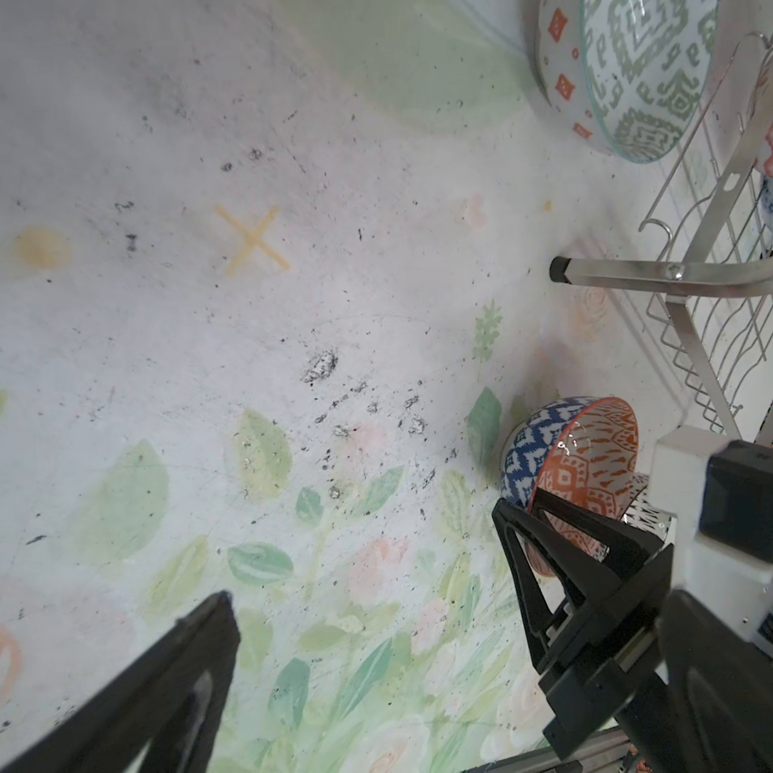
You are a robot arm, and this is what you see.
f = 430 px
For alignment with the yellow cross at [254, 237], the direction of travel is left.
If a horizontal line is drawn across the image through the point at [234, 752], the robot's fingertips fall above it.
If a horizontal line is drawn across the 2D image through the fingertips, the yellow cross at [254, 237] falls above it.
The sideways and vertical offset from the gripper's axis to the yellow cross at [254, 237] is 7.6 centimeters to the left and 5.5 centimeters up.
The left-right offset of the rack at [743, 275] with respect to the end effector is 14.2 centimeters to the right.
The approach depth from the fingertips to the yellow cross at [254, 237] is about 11.7 centimeters.
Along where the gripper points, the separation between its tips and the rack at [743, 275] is 14.0 centimeters.
